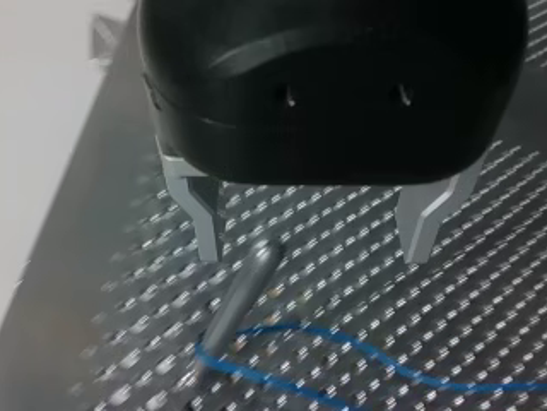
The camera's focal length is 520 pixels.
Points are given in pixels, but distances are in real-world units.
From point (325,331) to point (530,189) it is 25.0 centimetres.
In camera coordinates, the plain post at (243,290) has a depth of 19.6 centimetres.
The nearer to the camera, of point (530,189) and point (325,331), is point (325,331).
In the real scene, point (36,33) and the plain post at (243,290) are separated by 31.1 centimetres, point to point.
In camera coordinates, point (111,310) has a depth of 30.7 centimetres.
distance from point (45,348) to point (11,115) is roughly 16.6 centimetres
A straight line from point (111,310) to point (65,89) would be 17.4 centimetres long.
